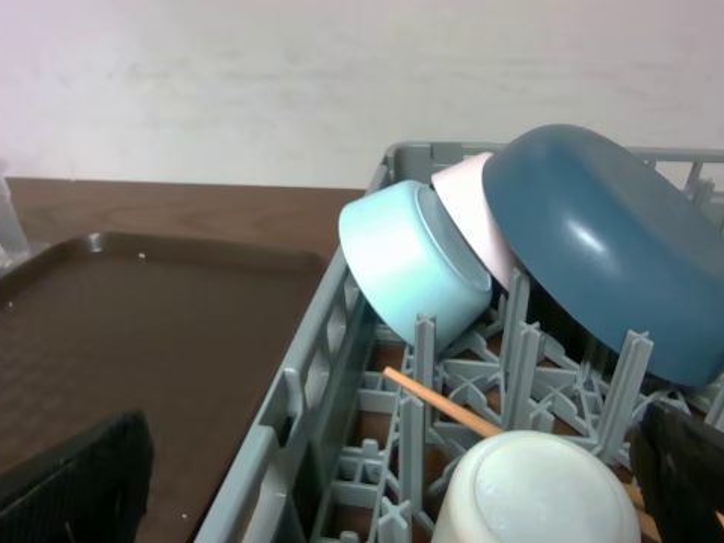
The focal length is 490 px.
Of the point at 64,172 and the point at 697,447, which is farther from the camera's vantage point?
the point at 64,172

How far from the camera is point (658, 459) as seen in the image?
0.09 metres

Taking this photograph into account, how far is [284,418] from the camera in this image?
8.35 inches

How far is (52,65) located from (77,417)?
1.655 ft

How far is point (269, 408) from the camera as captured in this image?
0.663 ft

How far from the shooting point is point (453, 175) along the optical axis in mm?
354

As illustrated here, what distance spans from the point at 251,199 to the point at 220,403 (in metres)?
0.34

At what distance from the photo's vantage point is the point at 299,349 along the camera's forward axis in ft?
0.75

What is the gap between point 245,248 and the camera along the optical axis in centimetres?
50.2

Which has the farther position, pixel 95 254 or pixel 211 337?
pixel 95 254

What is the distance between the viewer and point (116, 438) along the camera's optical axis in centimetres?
8.6

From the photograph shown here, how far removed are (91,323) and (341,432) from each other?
258 mm

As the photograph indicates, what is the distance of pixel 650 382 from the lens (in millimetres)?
304

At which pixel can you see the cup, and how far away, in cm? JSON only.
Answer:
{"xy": [533, 490], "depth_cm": 15.2}

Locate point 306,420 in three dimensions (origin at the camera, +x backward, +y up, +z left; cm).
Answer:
(-23.1, -7.0, 2.6)

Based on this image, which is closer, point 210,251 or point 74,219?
point 210,251

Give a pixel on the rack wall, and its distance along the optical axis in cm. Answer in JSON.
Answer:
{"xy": [284, 408], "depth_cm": 21.4}

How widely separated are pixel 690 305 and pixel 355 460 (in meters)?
0.20

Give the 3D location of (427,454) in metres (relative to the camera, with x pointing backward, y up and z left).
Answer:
(-0.288, -0.108, -0.039)
